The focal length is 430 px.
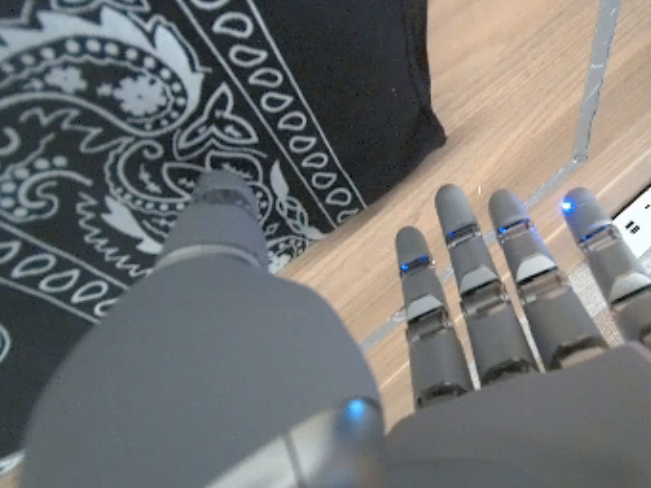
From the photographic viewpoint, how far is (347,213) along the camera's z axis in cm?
21.3

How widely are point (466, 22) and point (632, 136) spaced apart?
289 mm

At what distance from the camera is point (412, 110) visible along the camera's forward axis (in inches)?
7.44

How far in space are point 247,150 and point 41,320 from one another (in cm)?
8.8

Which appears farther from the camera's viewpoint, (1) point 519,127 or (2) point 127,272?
(1) point 519,127

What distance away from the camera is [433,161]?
0.223 metres

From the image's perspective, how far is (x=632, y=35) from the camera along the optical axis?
24.2 cm

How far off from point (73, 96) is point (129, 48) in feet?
0.060

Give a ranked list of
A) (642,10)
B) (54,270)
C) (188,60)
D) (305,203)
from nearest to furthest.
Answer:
1. (188,60)
2. (54,270)
3. (305,203)
4. (642,10)

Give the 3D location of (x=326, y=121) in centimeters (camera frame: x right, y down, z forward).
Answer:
(0.2, -4.3, 17.1)

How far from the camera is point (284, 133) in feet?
0.547

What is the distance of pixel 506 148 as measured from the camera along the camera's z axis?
0.828 feet

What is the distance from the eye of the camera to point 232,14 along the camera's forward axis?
13.4 cm

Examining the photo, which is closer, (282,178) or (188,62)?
(188,62)

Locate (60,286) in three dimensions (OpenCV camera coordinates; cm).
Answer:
(-8.4, 1.4, 16.7)

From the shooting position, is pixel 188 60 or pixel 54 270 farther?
pixel 54 270

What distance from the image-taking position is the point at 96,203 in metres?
0.154

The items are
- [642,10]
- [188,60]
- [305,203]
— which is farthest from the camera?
[642,10]

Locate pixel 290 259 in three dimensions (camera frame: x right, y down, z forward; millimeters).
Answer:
(-15, 7, 216)

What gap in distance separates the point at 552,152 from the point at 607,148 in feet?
0.325

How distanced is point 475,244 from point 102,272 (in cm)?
13.1

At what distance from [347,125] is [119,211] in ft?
0.274

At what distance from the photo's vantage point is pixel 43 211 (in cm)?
14.9
